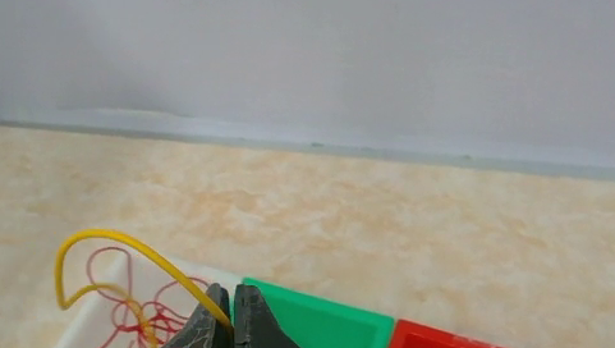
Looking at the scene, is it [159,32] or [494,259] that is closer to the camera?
[494,259]

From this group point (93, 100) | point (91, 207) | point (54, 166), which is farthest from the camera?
point (93, 100)

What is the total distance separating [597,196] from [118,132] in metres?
0.56

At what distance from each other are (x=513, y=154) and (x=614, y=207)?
4.15 inches

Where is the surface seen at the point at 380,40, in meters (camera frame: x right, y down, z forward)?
(0.067, -0.126, 0.547)

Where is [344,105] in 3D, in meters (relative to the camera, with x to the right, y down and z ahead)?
(0.038, -0.073, 0.616)

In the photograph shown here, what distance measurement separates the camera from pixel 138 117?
72.2 centimetres

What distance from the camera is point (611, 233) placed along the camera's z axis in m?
0.50

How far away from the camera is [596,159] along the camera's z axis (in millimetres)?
560

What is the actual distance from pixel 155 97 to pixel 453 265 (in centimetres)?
41.6

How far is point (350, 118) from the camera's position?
2.055 feet

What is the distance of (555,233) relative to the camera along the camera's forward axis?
1.663 feet

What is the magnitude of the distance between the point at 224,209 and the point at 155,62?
202 millimetres

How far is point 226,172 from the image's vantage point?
0.63 meters

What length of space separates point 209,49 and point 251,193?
0.548ft

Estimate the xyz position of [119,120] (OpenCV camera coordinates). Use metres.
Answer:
(-0.254, -0.072, 0.731)

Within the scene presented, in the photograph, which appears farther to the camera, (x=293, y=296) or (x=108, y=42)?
(x=108, y=42)

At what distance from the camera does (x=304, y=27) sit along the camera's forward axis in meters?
0.56

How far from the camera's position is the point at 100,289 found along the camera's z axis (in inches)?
17.26

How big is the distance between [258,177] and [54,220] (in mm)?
246

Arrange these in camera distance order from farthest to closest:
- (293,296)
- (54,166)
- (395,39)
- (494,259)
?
(54,166), (395,39), (494,259), (293,296)

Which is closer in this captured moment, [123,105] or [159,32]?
[159,32]

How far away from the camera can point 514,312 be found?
459mm
